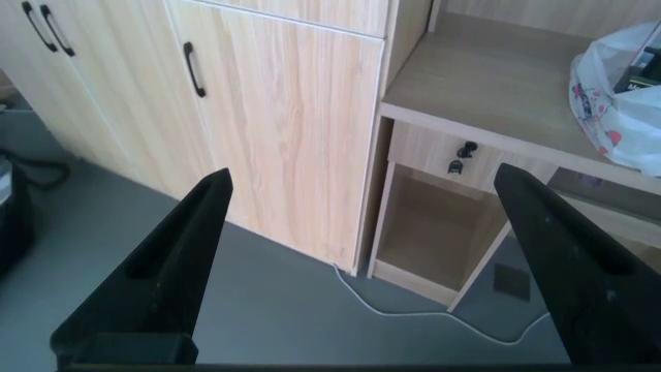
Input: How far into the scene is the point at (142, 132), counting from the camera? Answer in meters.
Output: Roughly 0.920 m
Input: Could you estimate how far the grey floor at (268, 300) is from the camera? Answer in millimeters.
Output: Roughly 979 mm
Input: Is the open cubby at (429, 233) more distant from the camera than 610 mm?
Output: Yep
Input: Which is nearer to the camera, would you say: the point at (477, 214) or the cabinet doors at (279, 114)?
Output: The cabinet doors at (279, 114)
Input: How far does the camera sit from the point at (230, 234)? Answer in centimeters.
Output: Roughly 110.1 cm
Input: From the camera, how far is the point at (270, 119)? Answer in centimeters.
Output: Roughly 68.9 cm
